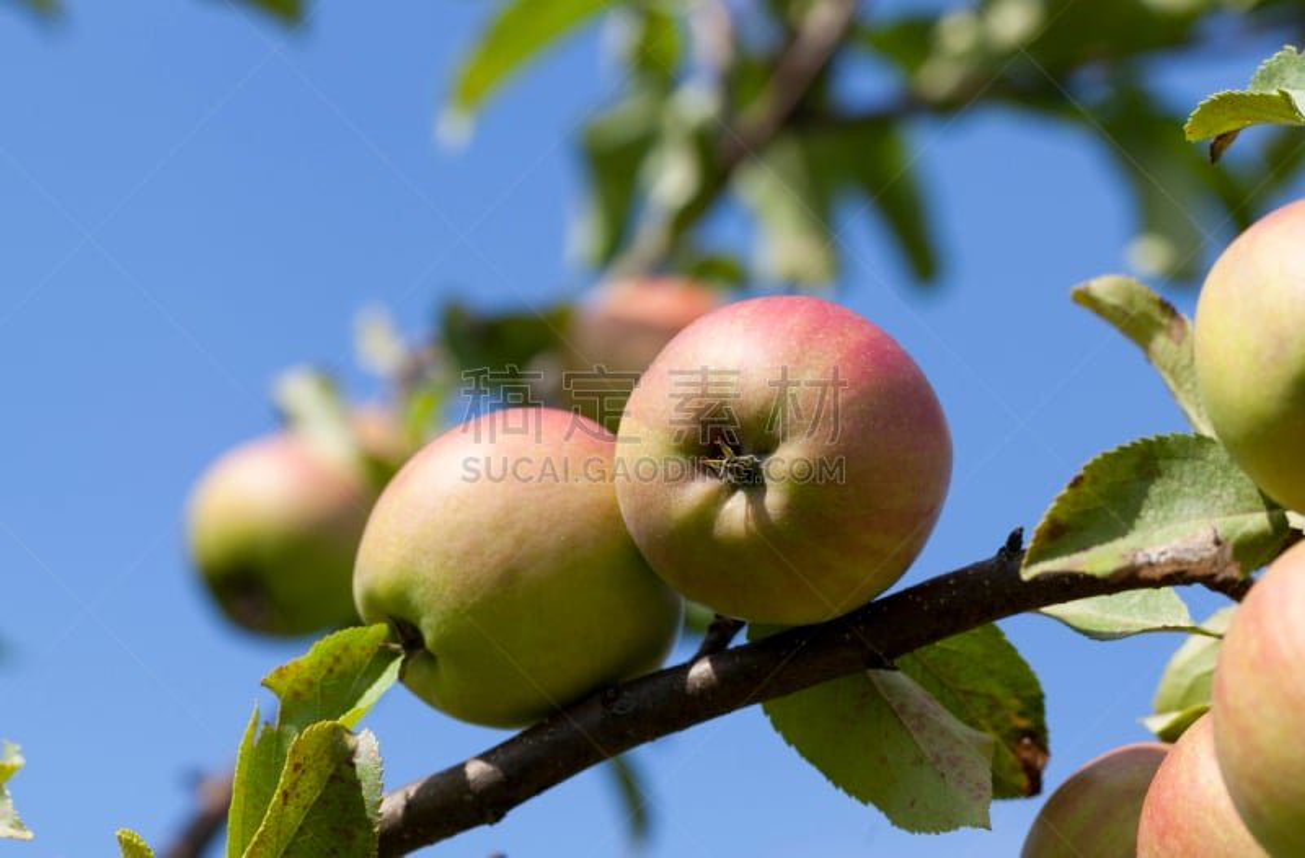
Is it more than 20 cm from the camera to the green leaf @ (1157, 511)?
yes
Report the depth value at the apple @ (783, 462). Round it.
47 cm
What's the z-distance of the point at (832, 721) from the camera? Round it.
50 cm
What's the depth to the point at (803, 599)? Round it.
47 cm
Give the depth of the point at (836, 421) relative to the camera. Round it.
47 cm
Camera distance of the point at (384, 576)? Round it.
52 cm
